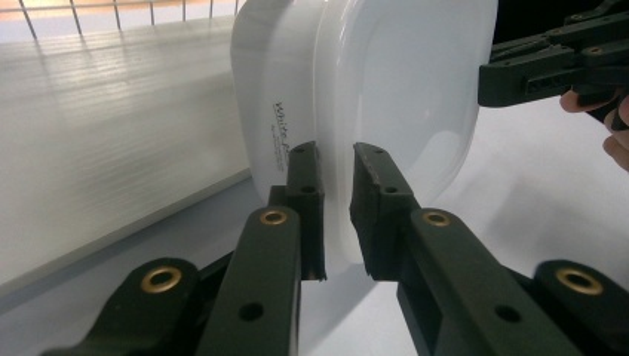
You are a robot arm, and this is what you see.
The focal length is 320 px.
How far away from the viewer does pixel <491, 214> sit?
0.255 meters.

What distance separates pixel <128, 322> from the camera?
0.051 meters.

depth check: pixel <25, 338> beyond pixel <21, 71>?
Nope.

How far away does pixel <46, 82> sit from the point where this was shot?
0.186 meters.

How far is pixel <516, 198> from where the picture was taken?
0.278 meters.

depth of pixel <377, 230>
0.085 meters.

